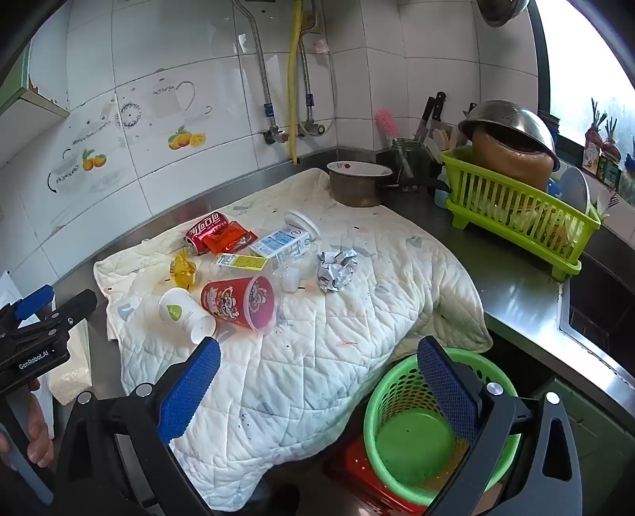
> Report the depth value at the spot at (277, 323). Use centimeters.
37.1 centimeters
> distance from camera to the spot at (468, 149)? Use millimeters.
557 millimeters
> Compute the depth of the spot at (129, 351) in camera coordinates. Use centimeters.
33.0 centimeters
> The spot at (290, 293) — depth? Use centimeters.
41.7 centimeters
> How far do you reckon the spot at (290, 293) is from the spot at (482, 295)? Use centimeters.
35.1 centimeters
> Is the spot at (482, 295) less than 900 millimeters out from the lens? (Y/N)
Y
